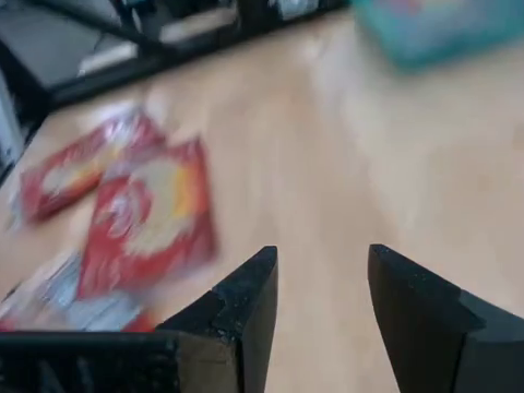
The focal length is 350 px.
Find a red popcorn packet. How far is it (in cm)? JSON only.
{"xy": [151, 238], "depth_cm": 27.1}
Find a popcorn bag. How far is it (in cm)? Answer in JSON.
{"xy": [42, 307], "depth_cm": 25.5}
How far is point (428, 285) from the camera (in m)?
0.076
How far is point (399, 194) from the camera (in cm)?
24.8
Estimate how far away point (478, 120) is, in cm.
27.4
